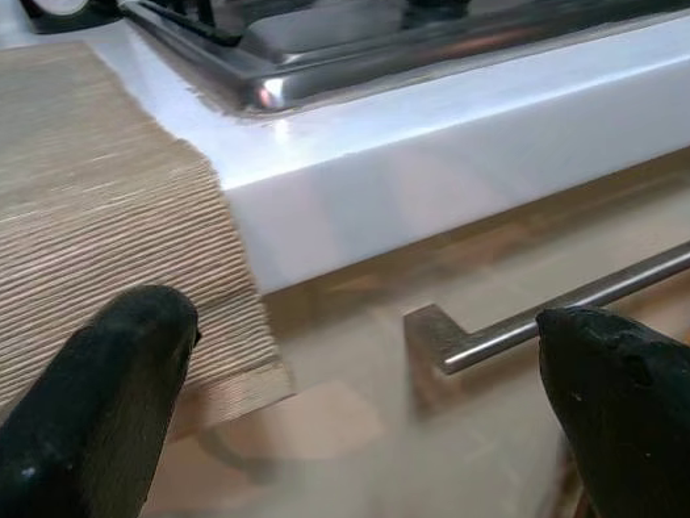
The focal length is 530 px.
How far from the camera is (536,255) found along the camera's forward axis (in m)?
0.22

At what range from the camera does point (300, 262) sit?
0.510 feet

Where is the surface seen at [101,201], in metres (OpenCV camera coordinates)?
(-0.058, -0.014, 0.124)

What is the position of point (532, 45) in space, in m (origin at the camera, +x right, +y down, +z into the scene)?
(0.076, -0.086, 0.219)

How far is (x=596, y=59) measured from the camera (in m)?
0.20

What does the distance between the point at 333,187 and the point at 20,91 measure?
183 millimetres

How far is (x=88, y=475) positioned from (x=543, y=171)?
0.17 meters

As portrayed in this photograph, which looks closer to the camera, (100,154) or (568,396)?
(568,396)

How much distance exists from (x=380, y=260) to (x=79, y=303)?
0.323 ft

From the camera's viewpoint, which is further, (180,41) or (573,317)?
(180,41)

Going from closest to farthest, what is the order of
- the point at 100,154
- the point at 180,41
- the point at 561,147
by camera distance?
the point at 100,154, the point at 561,147, the point at 180,41

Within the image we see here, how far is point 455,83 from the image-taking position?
19.3 centimetres

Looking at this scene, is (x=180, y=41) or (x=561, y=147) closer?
(x=561, y=147)

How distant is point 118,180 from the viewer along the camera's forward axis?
0.438ft

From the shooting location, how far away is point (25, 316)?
0.11 m

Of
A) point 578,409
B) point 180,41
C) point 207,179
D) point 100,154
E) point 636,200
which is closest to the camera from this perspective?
point 578,409

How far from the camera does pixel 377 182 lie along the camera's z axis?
155 millimetres

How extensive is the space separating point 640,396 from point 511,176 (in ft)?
0.38

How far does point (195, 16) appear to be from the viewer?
0.33 meters

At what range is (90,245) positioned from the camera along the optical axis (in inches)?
4.63

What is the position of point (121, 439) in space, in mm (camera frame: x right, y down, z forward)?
(-29, 23, 67)

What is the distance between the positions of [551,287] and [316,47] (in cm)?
13.9
